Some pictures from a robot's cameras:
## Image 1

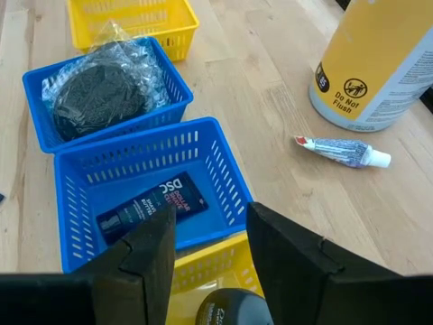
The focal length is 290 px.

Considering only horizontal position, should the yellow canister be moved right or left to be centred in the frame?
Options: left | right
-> left
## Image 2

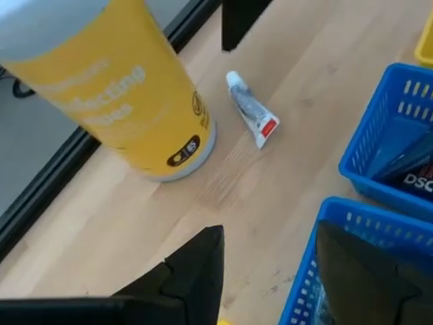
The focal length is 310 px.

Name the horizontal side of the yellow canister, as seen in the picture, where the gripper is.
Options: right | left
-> right
